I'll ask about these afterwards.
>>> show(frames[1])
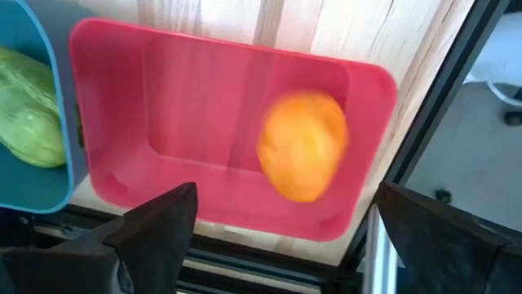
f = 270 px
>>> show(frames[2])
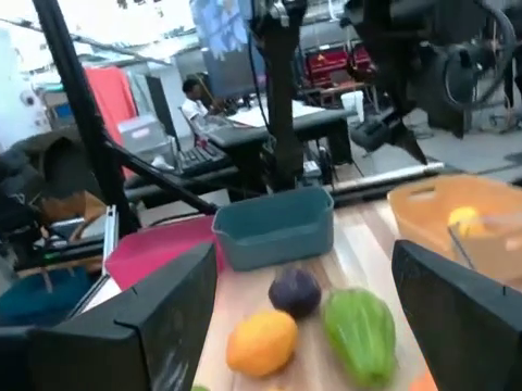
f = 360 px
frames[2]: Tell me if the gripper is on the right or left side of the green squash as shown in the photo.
left
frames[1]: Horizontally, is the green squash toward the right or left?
left
